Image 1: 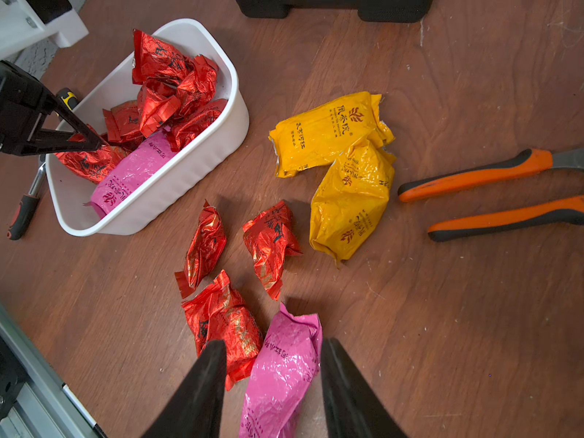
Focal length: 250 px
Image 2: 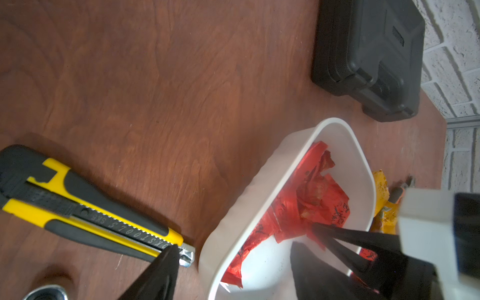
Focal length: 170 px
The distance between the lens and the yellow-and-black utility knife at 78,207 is 12.7 centimetres.
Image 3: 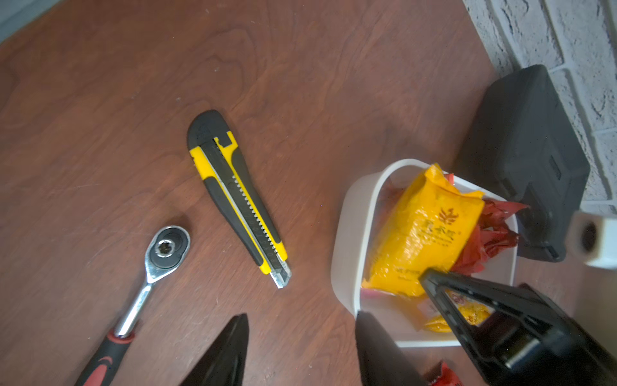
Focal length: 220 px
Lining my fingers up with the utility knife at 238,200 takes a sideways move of 5.9 centimetres to the left.
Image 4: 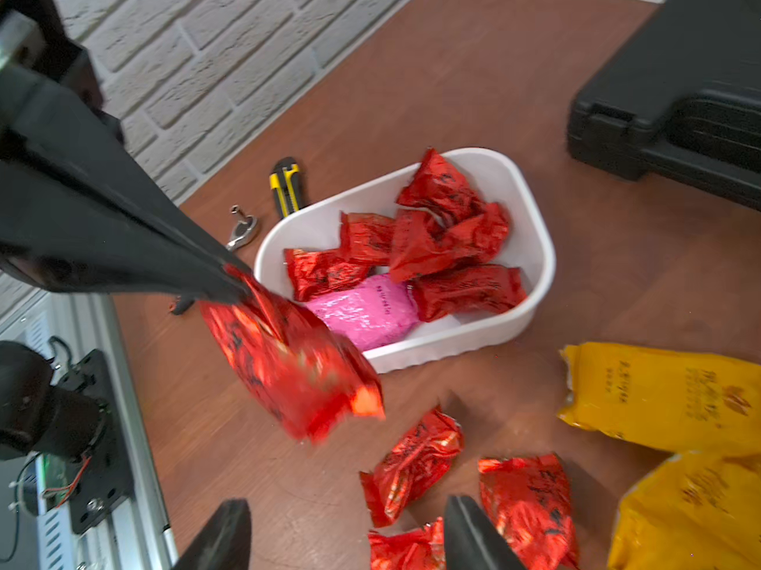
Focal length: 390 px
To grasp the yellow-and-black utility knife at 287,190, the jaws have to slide left.
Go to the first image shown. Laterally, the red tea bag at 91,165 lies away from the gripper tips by 22.7 centimetres to the left.
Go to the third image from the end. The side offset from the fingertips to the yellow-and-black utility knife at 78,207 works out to 12.0 centimetres to the left.
